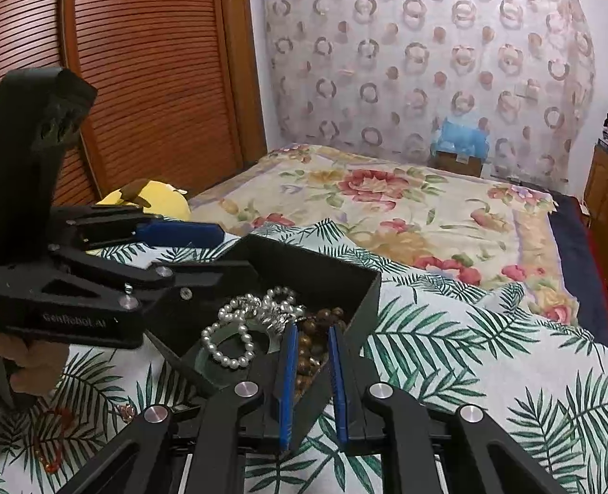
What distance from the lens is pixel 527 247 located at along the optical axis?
711 millimetres

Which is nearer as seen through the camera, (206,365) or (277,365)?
(277,365)

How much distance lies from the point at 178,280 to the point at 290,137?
7.624 feet

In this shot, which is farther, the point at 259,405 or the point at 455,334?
the point at 455,334

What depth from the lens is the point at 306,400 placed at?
14.0 centimetres

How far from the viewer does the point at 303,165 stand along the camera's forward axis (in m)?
1.276

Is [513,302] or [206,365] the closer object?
[206,365]

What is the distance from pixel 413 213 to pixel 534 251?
425mm

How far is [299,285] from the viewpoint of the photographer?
9.76 inches

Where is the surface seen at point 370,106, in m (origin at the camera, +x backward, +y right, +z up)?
(-1.828, 0.451, 0.976)

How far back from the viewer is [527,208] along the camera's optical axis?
0.889m

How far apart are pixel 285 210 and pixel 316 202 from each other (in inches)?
4.65

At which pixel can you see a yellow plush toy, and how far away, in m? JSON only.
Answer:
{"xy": [148, 197], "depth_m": 0.689}

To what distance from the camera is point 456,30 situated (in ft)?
4.132

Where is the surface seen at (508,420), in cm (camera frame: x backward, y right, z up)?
(-14.1, 14.2, -12.0)

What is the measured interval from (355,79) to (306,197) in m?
1.244

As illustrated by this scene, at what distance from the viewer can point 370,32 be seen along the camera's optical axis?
4.986 ft

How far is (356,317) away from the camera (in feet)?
0.568
